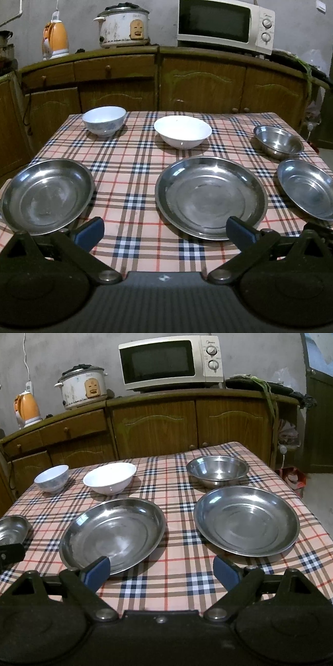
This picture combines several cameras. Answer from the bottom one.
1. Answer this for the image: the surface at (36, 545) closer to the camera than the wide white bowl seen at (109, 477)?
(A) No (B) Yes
(B)
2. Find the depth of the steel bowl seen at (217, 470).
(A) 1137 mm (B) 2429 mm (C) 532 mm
(C)
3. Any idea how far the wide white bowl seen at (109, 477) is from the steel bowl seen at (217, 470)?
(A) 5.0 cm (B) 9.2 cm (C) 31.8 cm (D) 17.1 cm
(C)
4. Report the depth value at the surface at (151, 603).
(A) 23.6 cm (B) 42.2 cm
(A)
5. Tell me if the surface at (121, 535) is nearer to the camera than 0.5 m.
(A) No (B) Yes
(B)
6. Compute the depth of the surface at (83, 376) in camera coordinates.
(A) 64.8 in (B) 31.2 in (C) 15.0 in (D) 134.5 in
(B)
